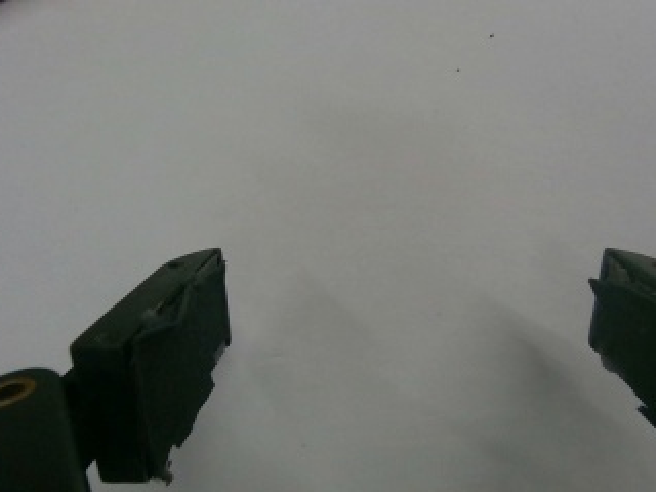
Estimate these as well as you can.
The distance between the camera and the point at [384, 277] comes out to 12.9 centimeters.
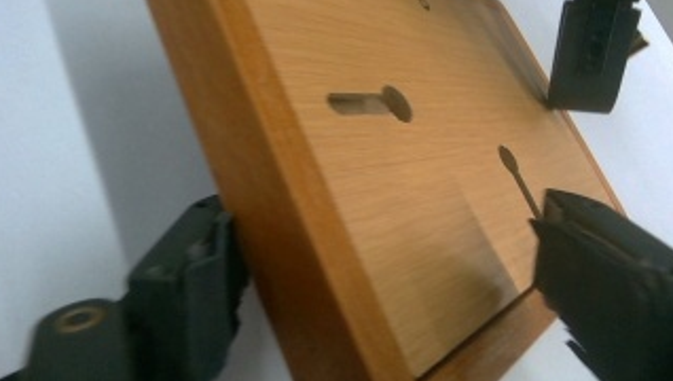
The distance between the camera and the point at [475, 98] comes out to 13.9 centimeters.
